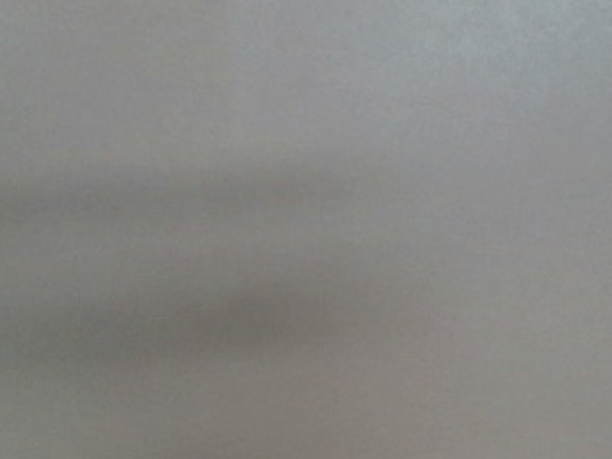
Are the camera and the point at (114, 283) separated by more than 100 cm? Return a boolean.
Answer: false
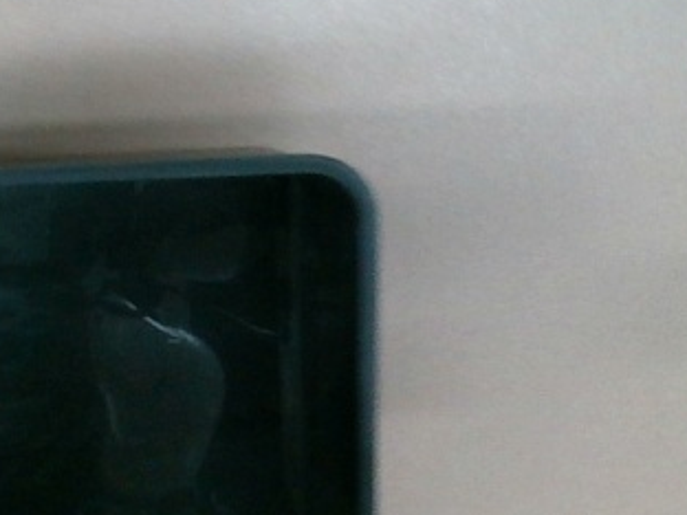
Are the camera and the point at (573, 27) separated by more than 10 cm? Return a boolean.
Answer: true
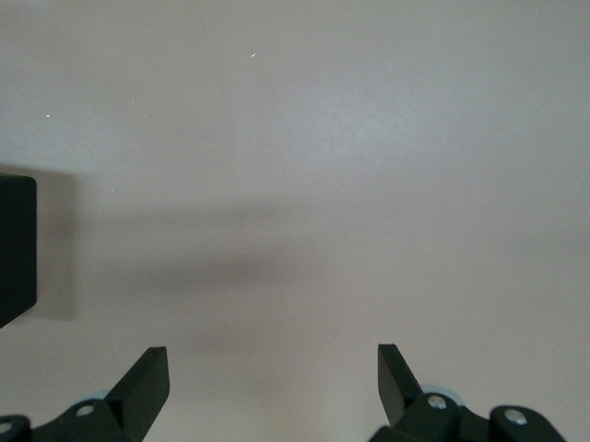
Are the camera and the point at (211, 171) separated by more than 30 cm? Return a boolean.
Answer: true
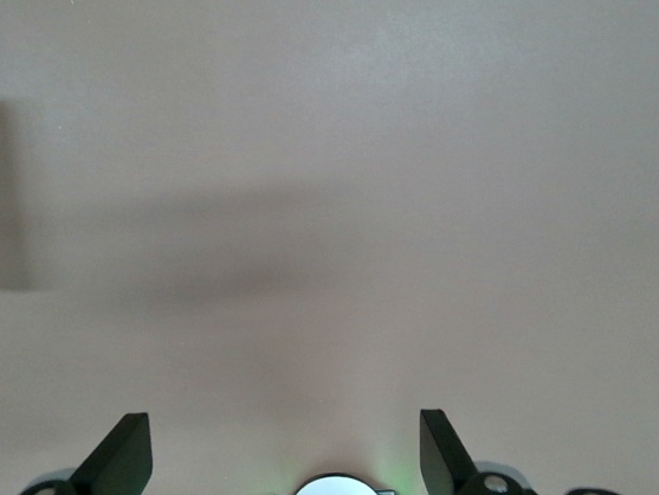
Are the camera and the point at (259, 488) separated by more than 150 cm? Return a boolean.
Answer: false
